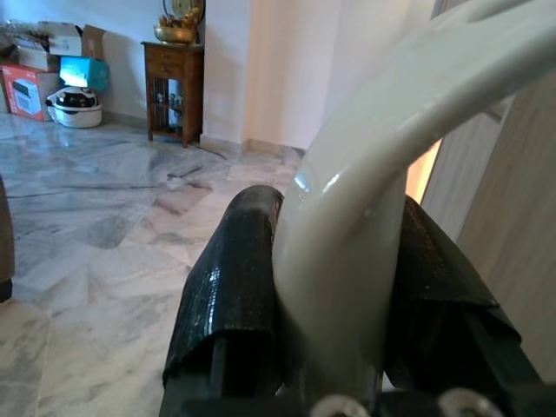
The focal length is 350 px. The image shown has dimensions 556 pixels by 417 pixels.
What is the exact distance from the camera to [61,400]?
2.661ft

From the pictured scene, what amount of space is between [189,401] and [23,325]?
1.178 m

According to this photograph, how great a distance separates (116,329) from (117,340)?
0.123ft

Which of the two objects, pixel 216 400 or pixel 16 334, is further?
pixel 16 334

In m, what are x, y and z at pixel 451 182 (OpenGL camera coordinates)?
(0.400, 0.054, -0.809)

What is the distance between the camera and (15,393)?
0.816 m

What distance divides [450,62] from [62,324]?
1.180 meters

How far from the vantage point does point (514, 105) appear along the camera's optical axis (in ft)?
1.865

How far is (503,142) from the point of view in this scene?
58.0 cm

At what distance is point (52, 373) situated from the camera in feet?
2.827

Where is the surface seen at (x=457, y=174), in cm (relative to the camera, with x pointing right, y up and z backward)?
(40.0, 6.9, -78.2)

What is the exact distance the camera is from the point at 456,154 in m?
0.821

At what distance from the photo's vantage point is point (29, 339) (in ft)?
3.068

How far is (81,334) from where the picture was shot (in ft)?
3.153

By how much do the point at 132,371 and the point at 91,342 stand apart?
0.504ft

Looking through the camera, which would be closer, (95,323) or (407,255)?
(407,255)

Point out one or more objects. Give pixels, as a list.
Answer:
- dustpan handle [365,200]
